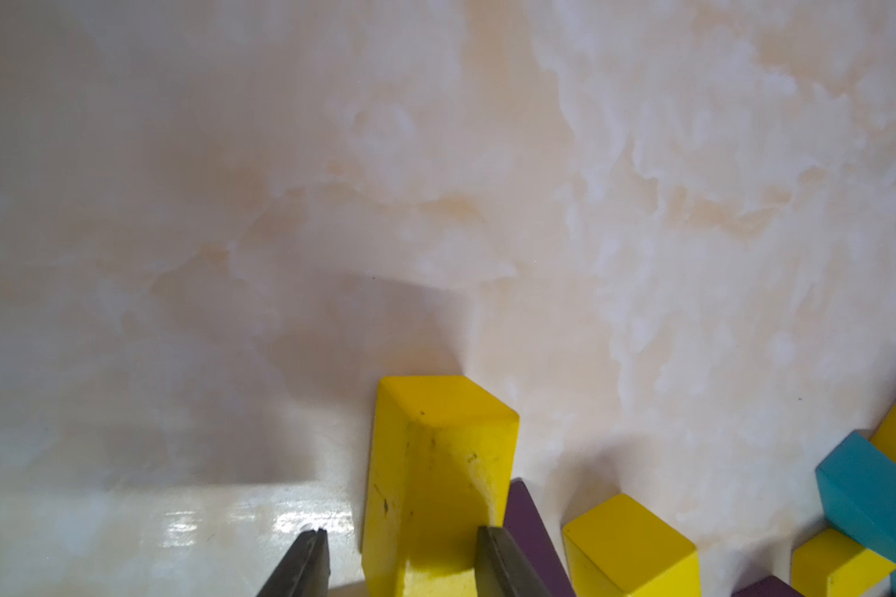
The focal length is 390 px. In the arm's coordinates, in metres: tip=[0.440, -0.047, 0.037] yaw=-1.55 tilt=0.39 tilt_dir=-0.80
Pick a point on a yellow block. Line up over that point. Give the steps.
Yellow block: at (437, 483)
Going straight down, the gripper lands at: (397, 554)
Offset right in the image ≈ 0.008 m
Offset up in the image ≈ 0.018 m
Image right, in the arm's axes = (cos(yaw), sin(yaw)) = (cos(-1.55), sin(-1.55)) = (0.021, -1.000)
Image up, in the arm's axes = (-sin(yaw), cos(yaw)) = (1.000, 0.021)
Move = offset right * image right + offset up * image up = 0.008 * (0.021, -1.000) + 0.018 * (1.000, 0.021) = (0.018, -0.008) m
New position = tip + move = (0.440, -0.047) + (0.018, -0.008) = (0.458, -0.055) m
Length of the move = sqrt(0.018^2 + (-0.008)^2) = 0.01970 m
Lined up before the move (within 0.02 m)? 0.01970 < 0.02, so yes
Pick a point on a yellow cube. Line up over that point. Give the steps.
Yellow cube: at (632, 573)
Going straight down, the gripper lands at: (397, 554)
Offset right in the image ≈ 0.077 m
Offset up in the image ≈ -0.027 m
Image right, in the arm's axes = (cos(yaw), sin(yaw)) = (cos(-1.55), sin(-1.55)) = (0.021, -1.000)
Image up, in the arm's axes = (-sin(yaw), cos(yaw)) = (1.000, 0.021)
Move = offset right * image right + offset up * image up = 0.077 * (0.021, -1.000) + (-0.027) * (1.000, 0.021) = (-0.025, -0.078) m
New position = tip + move = (0.440, -0.047) + (-0.025, -0.078) = (0.415, -0.125) m
Length of the move = sqrt((-0.025)^2 + (-0.078)^2) = 0.082 m
Lined up before the move (within 0.02 m)? 0.082 >= 0.02, so no
